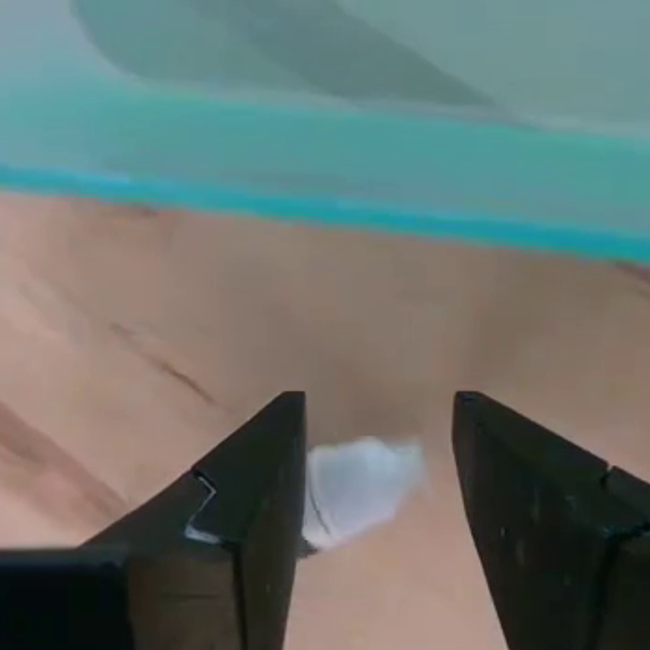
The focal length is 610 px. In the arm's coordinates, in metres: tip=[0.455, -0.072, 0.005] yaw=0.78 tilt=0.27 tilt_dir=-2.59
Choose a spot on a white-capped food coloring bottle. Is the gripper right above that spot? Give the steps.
White-capped food coloring bottle: at (360, 481)
Spot straight below the gripper: (400, 404)
Gap right in the image: about -0.006 m
Gap up in the image: about -0.015 m
Image right, in the arm's axes = (cos(yaw), sin(yaw)) = (cos(0.78), sin(0.78)) = (0.711, 0.703)
Image up, in the arm's axes = (-sin(yaw), cos(yaw)) = (-0.703, 0.711)
Move = gap right * image right + gap up * image up = -0.006 * (0.711, 0.703) + (-0.015) * (-0.703, 0.711) = (0.006, -0.015) m
Target = tip + move = (0.455, -0.072) + (0.006, -0.015) = (0.461, -0.087) m
Length of the move = sqrt(0.006^2 + (-0.015)^2) = 0.016 m
Lined up (within 0.02 m)? 0.016 < 0.02, so yes
